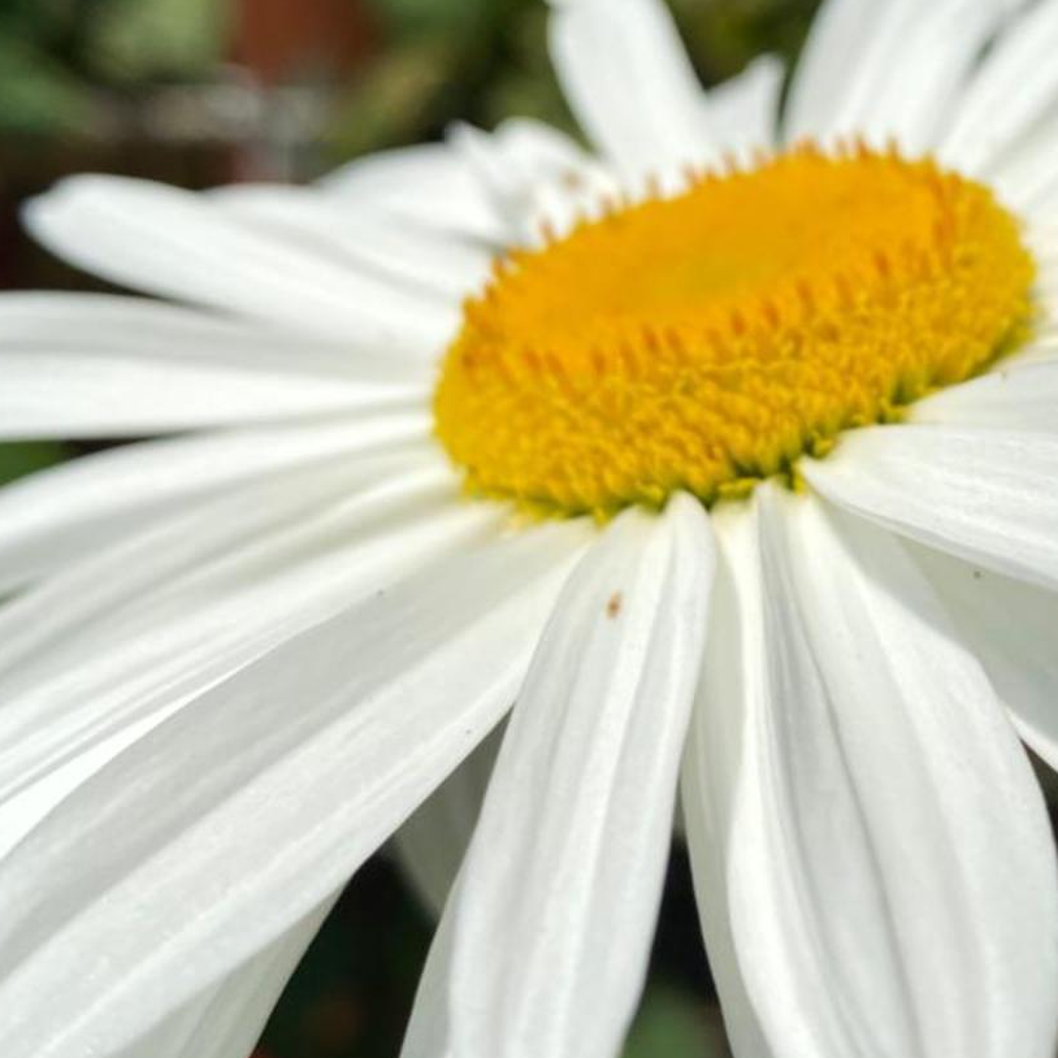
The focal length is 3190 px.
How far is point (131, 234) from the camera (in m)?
0.18
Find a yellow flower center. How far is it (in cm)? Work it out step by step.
Position in the image: (728, 332)
Opposite edges: (437, 425), (1019, 233)
Span in the image = √((1019 − 437)² + (425 − 233)²) = 613 px
Actual span ≈ 2.9 cm
Distance from the camera = focal length × actual span / span in the image = 3190 × 2.9 / 613 = 15.1 cm
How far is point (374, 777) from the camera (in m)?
0.13
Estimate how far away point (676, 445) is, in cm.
14.9
